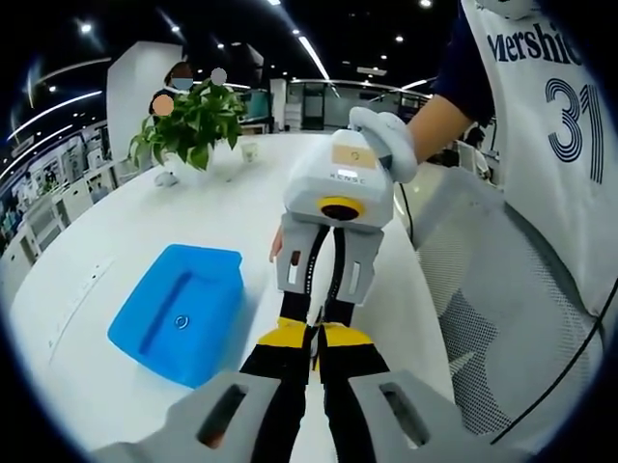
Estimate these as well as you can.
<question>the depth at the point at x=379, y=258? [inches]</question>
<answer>Around 12.1 inches.</answer>
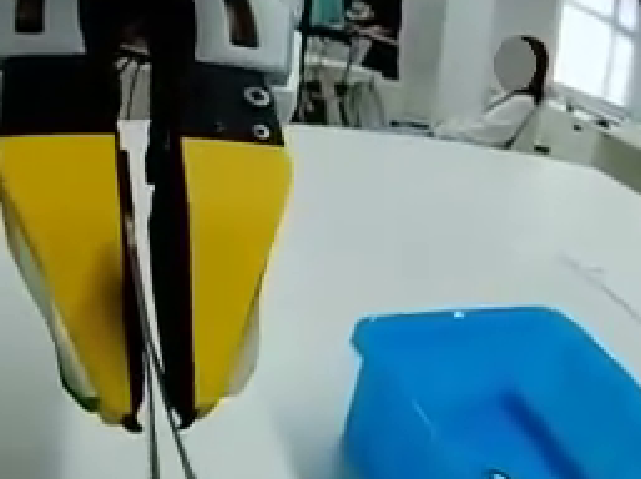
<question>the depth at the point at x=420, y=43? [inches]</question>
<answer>Around 171.7 inches.</answer>
